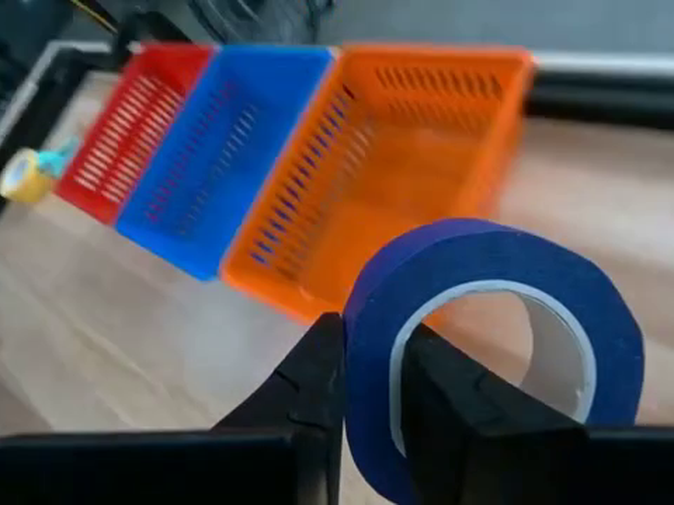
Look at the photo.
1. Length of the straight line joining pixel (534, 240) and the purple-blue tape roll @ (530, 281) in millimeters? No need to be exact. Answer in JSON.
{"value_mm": 8}
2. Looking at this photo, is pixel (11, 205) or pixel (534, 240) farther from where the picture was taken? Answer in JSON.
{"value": "pixel (11, 205)"}
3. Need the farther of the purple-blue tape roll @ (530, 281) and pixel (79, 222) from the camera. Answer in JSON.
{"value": "pixel (79, 222)"}
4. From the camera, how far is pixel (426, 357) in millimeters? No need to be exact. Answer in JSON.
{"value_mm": 81}
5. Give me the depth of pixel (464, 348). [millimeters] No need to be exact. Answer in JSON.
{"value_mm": 221}
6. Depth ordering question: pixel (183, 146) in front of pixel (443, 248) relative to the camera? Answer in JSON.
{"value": false}
